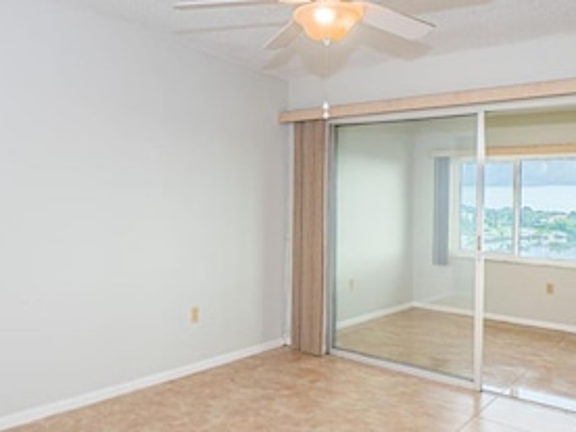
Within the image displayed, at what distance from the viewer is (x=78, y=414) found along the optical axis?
3.23 m

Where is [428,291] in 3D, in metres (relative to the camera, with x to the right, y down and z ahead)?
(1.20, 0.69, 5.17)

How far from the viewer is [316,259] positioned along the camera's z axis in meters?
4.96

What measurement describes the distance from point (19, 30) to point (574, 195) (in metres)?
5.50

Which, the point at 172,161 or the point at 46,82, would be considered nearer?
the point at 46,82

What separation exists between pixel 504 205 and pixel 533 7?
3476mm

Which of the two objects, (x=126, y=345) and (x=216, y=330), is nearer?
(x=126, y=345)

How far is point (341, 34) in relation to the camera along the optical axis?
232 cm

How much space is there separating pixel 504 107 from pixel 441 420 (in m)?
2.12

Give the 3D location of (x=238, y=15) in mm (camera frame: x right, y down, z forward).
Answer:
(-326, -1181, 3594)

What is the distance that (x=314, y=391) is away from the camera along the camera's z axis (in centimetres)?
392

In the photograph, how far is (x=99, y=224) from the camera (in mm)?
3521

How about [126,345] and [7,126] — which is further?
[126,345]

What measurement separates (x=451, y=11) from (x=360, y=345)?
9.07 ft

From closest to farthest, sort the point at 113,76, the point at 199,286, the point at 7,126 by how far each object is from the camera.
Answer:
1. the point at 7,126
2. the point at 113,76
3. the point at 199,286

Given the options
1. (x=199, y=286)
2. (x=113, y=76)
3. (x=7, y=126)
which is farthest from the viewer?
(x=199, y=286)

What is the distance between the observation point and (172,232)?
407cm

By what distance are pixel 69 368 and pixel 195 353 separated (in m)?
1.13

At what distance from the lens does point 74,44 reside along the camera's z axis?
11.2ft

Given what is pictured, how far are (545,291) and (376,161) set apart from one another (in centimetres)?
250

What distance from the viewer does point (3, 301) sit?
2980mm

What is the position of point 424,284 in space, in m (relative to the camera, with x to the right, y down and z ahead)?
(1.16, 0.64, 5.19)

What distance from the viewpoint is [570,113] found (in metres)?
6.17
